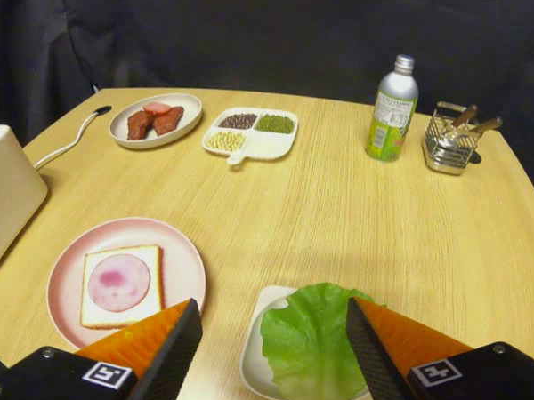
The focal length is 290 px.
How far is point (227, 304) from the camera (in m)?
0.292
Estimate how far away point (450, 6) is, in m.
0.427
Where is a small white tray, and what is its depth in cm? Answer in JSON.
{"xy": [265, 145], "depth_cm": 48.9}
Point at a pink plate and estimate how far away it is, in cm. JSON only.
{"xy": [127, 231], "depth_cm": 34.5}
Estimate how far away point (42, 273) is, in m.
0.301
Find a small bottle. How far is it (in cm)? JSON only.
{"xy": [396, 100], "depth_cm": 37.8}
